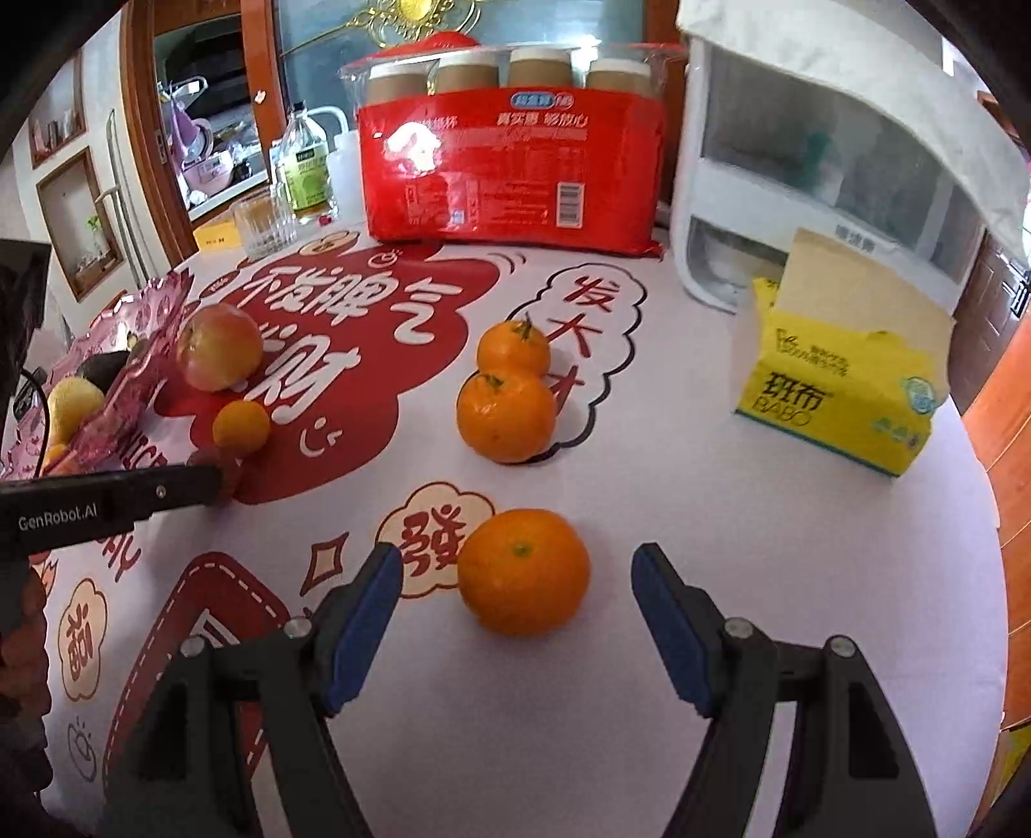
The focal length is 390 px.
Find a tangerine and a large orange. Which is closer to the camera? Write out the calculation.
Tangerine: pixel (513, 341), depth ~ 19.3 cm
Large orange: pixel (524, 565), depth ~ 11.8 cm
Comparison: 11.8 < 19.3
Answer: large orange
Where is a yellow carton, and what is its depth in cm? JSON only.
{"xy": [839, 350], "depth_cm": 15.5}
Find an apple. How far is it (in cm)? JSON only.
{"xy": [220, 350], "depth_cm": 19.6}
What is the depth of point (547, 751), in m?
0.107
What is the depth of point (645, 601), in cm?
10.1
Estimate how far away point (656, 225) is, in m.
0.382
